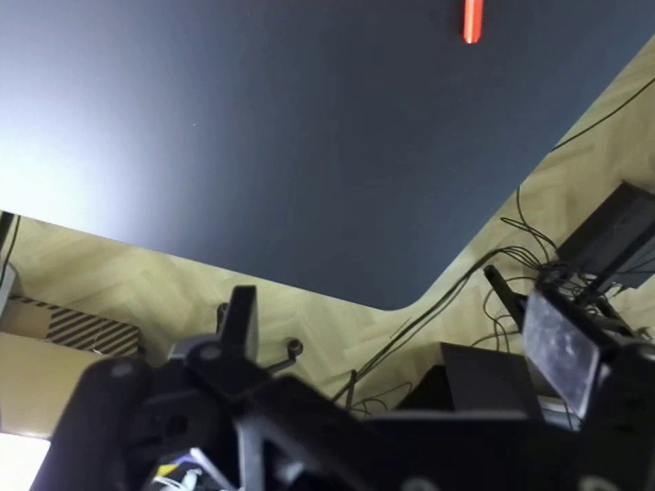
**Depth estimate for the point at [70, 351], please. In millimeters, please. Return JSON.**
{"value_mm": 1501}

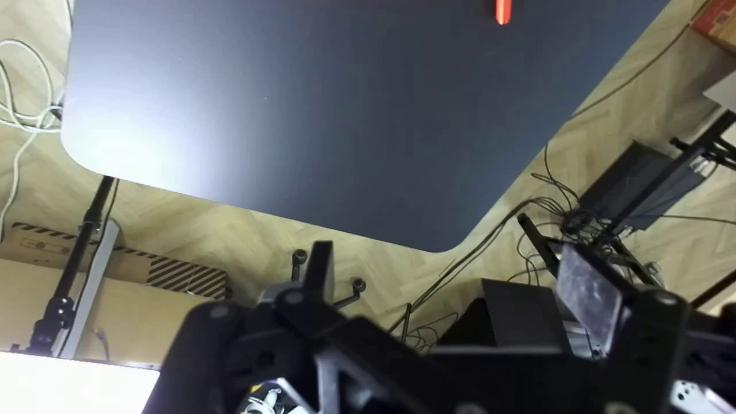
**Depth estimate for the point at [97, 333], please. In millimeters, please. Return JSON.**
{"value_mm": 1346}

